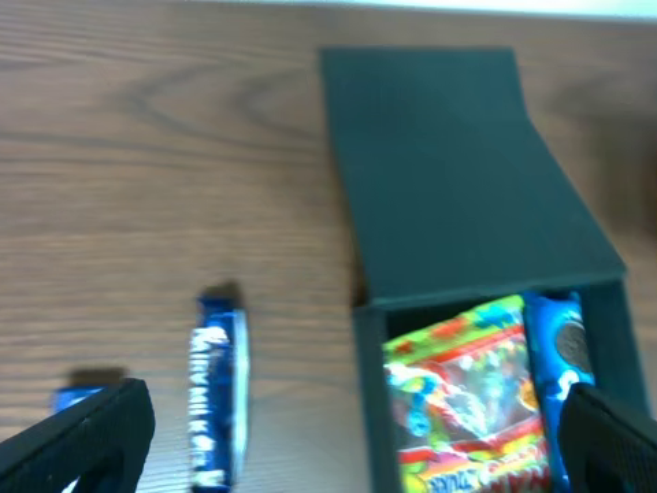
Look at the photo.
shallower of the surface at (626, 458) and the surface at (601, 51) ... The surface at (626, 458)
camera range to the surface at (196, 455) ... 31.0 cm
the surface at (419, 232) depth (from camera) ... 32.7 cm
